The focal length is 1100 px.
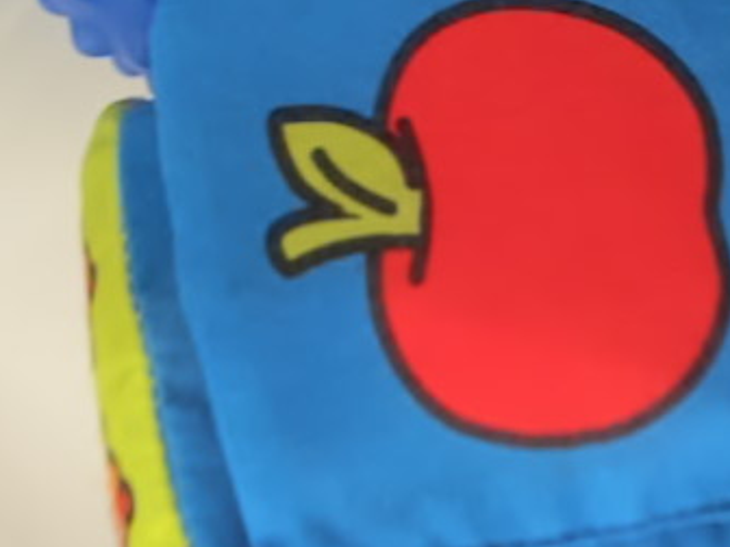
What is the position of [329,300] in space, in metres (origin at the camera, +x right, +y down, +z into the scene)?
(-0.004, 0.003, 0.115)

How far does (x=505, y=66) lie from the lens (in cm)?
11.7

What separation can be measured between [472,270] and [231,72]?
33 millimetres

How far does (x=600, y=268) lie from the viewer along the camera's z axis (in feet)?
0.39

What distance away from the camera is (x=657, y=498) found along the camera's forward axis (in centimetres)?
12.0

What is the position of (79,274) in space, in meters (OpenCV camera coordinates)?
(-0.058, 0.000, 0.228)

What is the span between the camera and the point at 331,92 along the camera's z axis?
0.12 m

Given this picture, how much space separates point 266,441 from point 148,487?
0.64 inches

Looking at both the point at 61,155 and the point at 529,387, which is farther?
the point at 61,155

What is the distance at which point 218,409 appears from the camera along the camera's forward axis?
4.50 inches

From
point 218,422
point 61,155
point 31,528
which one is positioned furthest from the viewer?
point 31,528

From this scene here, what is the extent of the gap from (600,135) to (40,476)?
0.17 meters

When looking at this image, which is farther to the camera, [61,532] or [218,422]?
[61,532]

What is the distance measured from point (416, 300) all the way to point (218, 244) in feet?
0.07

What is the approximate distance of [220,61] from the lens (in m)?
0.12

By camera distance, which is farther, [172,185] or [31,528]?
[31,528]

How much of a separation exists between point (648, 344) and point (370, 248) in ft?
0.11

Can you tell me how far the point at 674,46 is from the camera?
119 mm

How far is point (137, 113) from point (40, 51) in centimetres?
9.2

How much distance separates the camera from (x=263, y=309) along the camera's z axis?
0.376 ft

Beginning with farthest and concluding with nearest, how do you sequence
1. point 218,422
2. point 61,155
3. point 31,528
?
point 31,528 → point 61,155 → point 218,422

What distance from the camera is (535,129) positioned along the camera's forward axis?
0.12 meters

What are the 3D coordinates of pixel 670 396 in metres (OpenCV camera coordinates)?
(0.033, 0.013, 0.119)
